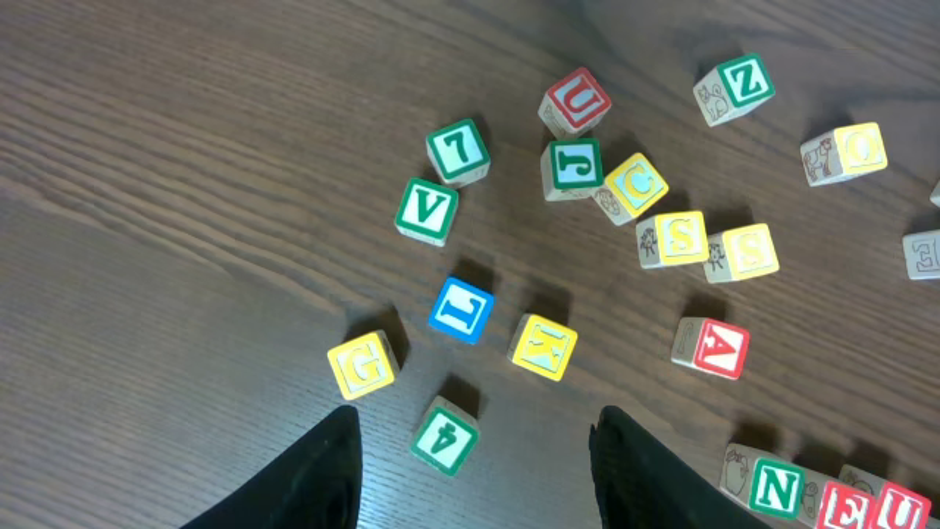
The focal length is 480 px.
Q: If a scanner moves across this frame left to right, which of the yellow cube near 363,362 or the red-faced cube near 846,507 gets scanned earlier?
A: the yellow cube
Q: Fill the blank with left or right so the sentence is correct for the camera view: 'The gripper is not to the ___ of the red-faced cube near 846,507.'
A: right
